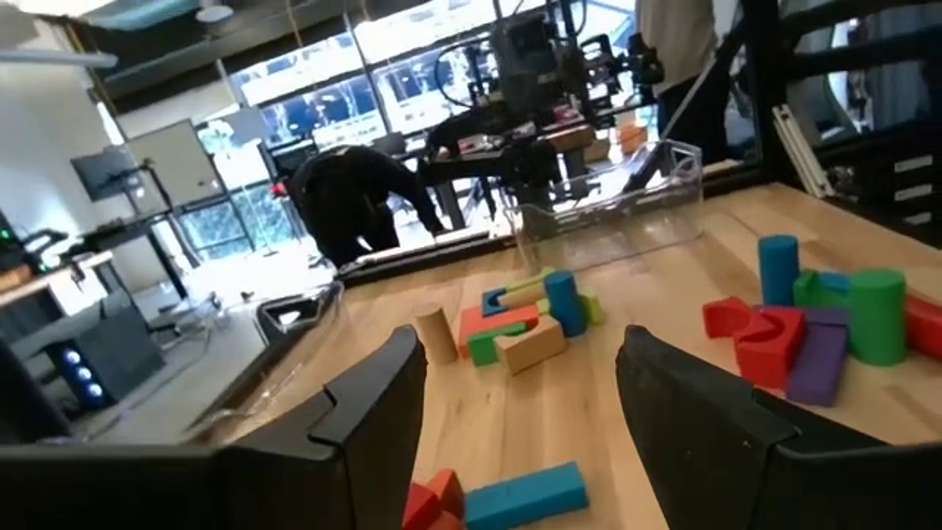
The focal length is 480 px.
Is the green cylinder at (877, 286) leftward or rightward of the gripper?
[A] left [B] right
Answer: [B]
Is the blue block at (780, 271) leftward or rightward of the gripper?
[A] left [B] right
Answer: [B]
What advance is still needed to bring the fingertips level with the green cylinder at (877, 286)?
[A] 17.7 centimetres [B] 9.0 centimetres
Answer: [A]
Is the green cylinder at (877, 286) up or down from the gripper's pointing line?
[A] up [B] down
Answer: [B]
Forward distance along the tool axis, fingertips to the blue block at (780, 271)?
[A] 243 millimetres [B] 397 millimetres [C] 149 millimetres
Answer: [A]
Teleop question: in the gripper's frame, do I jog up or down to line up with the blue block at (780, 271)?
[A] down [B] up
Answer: [A]
